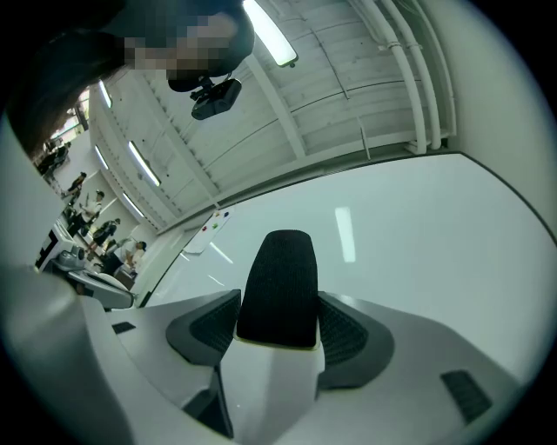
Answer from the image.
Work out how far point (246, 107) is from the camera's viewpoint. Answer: 1.23 metres.
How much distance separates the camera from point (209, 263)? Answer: 0.35 metres.
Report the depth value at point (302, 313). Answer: 0.08 metres.
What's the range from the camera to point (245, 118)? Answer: 1.33 metres.
